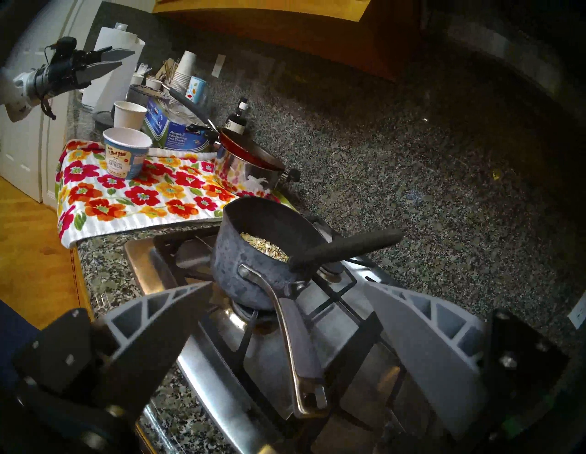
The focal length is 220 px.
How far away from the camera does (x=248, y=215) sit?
0.359m

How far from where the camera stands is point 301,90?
0.739m

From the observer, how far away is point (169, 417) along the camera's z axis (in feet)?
0.566

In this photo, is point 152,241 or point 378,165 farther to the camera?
point 378,165

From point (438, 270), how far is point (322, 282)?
0.340 m

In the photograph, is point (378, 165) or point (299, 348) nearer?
point (299, 348)

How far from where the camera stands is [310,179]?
75.3 centimetres

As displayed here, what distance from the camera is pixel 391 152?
584 mm

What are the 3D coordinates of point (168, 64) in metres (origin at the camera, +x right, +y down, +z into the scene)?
(-0.674, -0.896, 1.082)

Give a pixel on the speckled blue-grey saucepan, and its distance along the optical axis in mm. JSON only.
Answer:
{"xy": [250, 269], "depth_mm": 247}

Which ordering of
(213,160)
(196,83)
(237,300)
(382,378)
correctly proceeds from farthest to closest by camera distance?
(196,83), (213,160), (382,378), (237,300)

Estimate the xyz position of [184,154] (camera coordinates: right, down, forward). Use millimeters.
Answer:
(-312, -210, 638)

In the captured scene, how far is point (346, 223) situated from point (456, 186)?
1.017 feet

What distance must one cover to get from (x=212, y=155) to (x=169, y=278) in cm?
52.9

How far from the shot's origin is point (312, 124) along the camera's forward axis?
2.384ft

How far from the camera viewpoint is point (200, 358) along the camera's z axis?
23.1 centimetres

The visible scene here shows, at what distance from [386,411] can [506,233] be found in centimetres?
47.5

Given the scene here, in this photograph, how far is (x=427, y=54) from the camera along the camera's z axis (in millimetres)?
484
